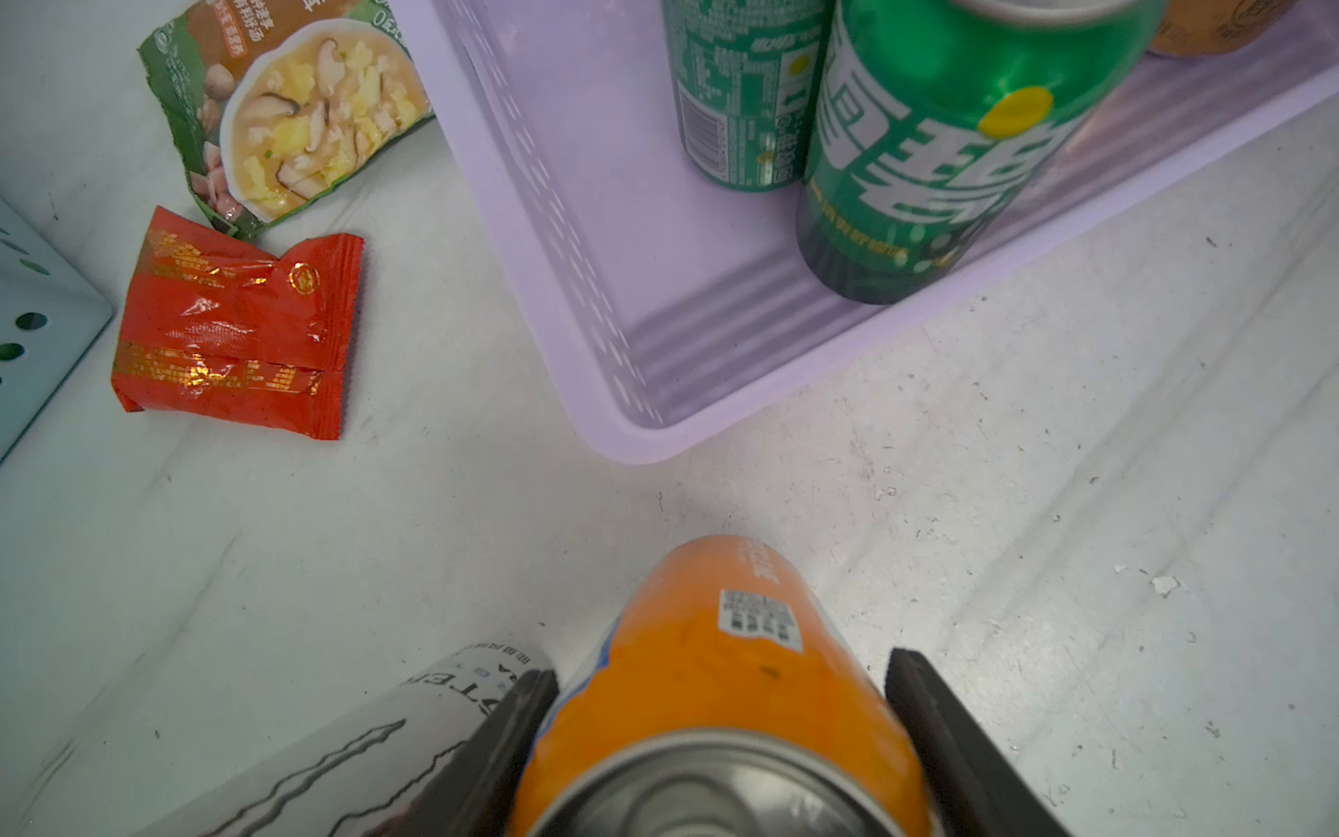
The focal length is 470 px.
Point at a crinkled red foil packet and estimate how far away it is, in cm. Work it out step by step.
Location: (239, 321)
Edge pixels: (223, 418), (248, 244)
Size in the image = sqrt((248 - 223)^2 + (418 - 244)^2) = 176 px
Physical size: about 6.9 cm
Distance from the camera = focal length * physical size / size in the image = 470 * 6.9 / 176 = 18.4 cm
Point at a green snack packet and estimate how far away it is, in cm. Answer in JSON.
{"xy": [286, 85], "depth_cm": 20.6}
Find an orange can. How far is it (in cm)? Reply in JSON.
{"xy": [722, 725], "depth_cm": 5.8}
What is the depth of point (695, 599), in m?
0.083
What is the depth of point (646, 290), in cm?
19.3
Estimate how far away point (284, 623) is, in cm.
19.3
